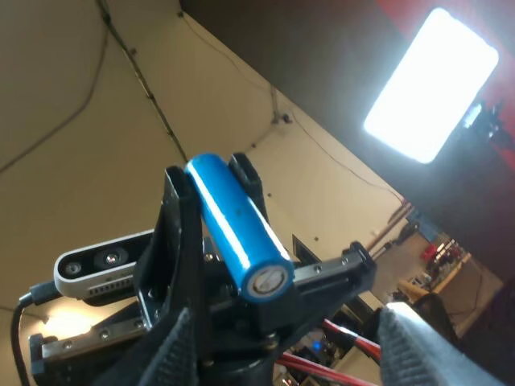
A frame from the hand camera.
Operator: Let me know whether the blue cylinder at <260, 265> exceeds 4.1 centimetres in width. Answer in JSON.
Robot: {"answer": false}
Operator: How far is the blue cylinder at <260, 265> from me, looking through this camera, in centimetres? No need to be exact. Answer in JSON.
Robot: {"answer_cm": 14}
